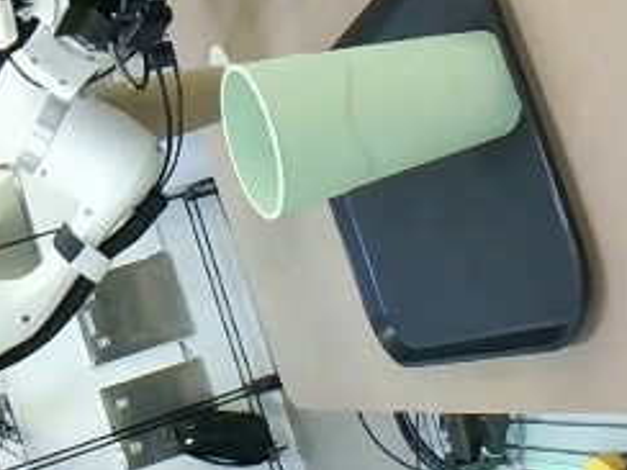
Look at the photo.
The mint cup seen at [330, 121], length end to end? approx. 16.7 centimetres
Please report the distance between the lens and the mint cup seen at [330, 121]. approx. 47.4 centimetres
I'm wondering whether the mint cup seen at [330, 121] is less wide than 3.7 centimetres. no
